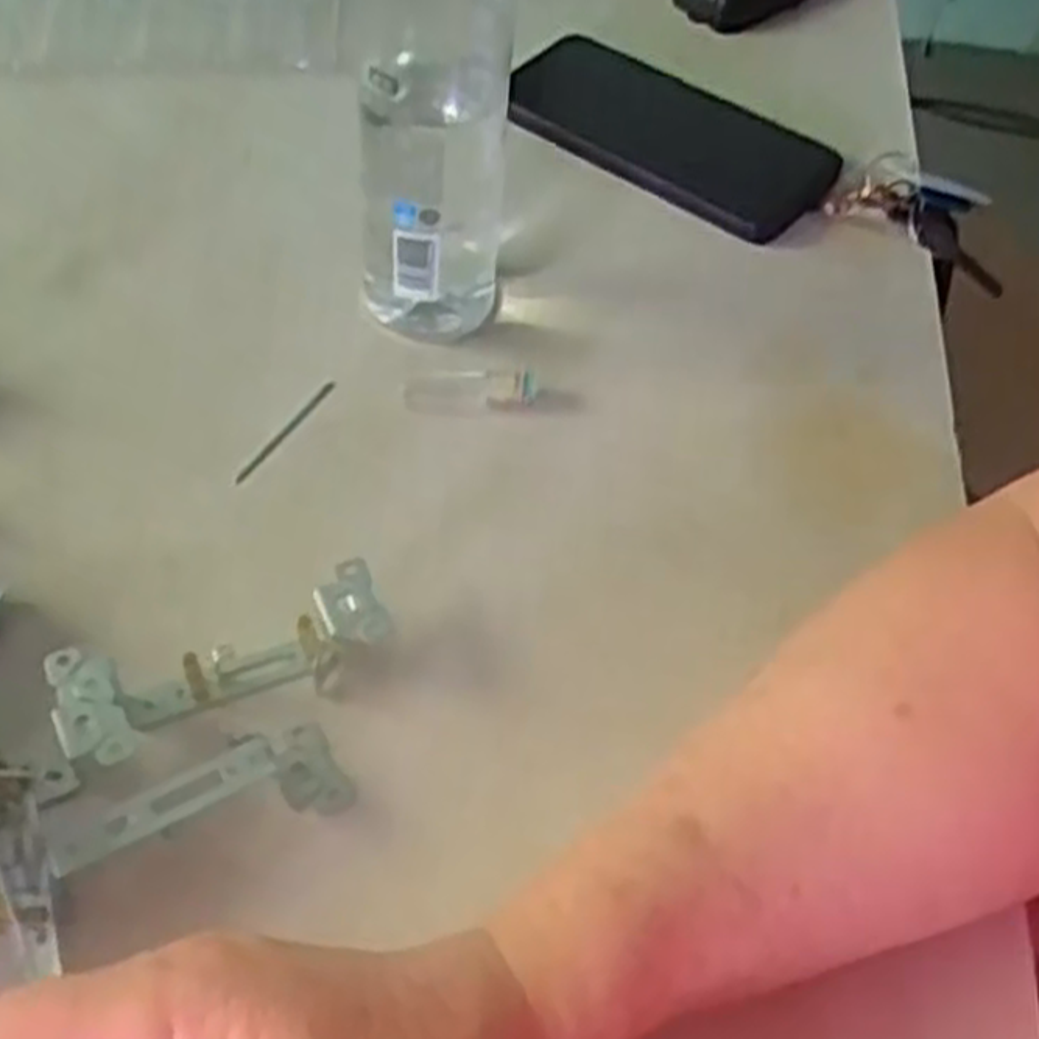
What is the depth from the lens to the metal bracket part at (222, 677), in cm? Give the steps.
Opposite edges: (51, 719), (386, 614)
Actual size parallel to the image plane ≈ 11.3 cm
Size in the image = √((386 - 51)² + (719 - 614)²) = 351 px
Focal length ≈ 1220 px
Depth = focal length × actual size / size in the image = 1220 × 11.3 / 351 = 39.3 cm
